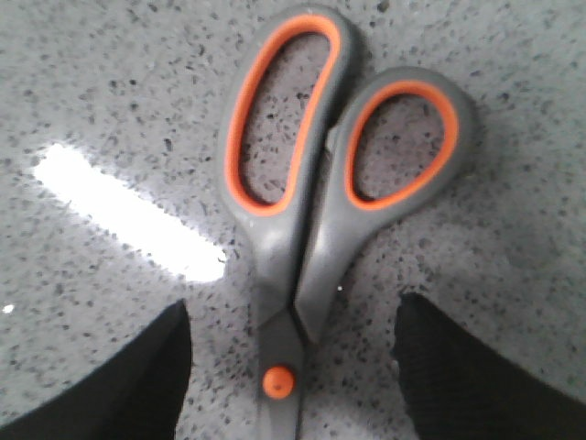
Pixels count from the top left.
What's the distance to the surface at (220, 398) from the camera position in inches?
approximately 6.1 inches
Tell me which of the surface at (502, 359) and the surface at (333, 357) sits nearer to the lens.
the surface at (502, 359)
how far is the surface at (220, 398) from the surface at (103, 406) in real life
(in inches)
approximately 3.6 inches
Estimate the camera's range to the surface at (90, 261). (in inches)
approximately 6.2 inches
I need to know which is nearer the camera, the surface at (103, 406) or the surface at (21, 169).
the surface at (103, 406)
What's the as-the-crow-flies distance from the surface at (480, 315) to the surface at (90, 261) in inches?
approximately 5.3 inches
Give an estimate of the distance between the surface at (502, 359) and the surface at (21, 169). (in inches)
approximately 6.2 inches
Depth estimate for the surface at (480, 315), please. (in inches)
approximately 5.9 inches
